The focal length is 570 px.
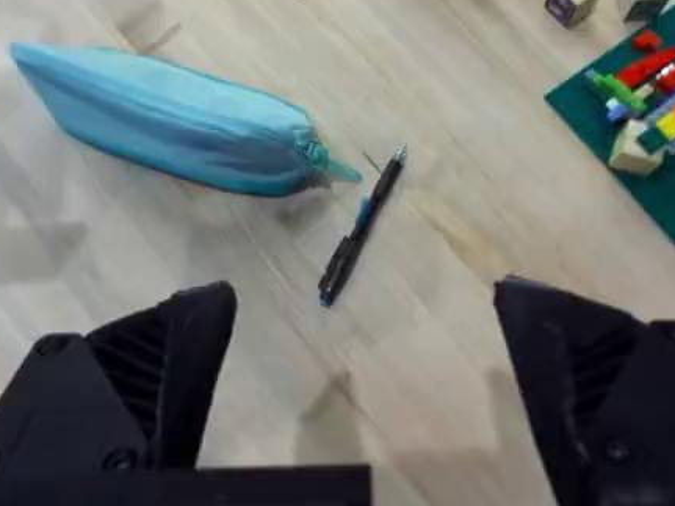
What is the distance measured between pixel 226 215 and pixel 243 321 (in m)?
0.09

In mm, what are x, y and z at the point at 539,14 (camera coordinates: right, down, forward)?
(177, -208, 494)

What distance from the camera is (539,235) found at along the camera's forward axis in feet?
1.46

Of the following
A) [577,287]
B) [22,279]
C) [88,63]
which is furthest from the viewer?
[22,279]

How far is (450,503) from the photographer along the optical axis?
0.40 m

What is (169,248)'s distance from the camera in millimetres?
463

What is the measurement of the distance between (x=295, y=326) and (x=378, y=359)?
68mm

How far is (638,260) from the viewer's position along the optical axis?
17.06 inches

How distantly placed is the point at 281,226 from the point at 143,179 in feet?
0.40

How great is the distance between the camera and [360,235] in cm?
44.9

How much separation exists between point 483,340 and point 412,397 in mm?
68

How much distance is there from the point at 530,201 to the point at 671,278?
121 mm

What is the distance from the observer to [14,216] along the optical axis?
1.572ft

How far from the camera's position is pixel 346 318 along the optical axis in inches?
17.26

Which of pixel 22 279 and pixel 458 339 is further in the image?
pixel 22 279

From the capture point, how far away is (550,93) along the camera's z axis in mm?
473

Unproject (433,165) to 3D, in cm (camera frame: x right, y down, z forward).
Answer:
(7.8, -7.2, 46.5)

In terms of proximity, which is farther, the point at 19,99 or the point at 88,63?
the point at 19,99

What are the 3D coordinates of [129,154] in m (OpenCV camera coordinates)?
(-0.165, -0.079, 0.464)

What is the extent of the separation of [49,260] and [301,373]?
22.2 cm

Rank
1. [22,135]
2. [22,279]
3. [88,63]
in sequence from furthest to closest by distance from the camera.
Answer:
1. [22,135]
2. [22,279]
3. [88,63]

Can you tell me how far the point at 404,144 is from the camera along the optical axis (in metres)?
0.47

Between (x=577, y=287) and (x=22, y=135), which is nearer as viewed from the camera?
(x=577, y=287)
